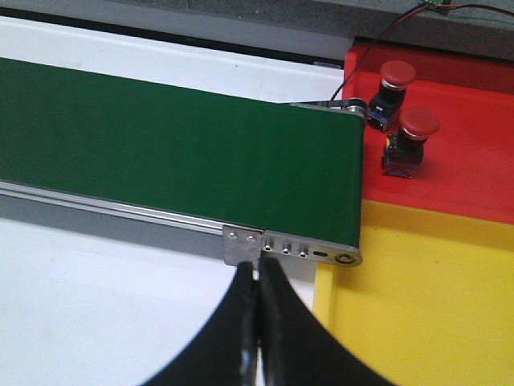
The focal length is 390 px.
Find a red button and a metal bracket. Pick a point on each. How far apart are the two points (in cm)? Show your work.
Red button: pixel (398, 72), depth ≈ 43.0 cm
Metal bracket: pixel (246, 244), depth ≈ 33.5 cm
Difference across the image ≈ 23.6 cm
Depth difference = 43.0 - 33.5 = 9.5 cm
Total distance = √(difference across the image² + depth difference²) = √(23.6² + 9.5²) = 25.4 cm
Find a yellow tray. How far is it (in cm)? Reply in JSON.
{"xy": [423, 311], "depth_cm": 35.4}
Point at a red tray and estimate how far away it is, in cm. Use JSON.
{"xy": [464, 178], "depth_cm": 44.5}
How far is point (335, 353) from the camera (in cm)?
6.9
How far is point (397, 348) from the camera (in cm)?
33.4
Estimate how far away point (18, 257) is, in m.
0.372
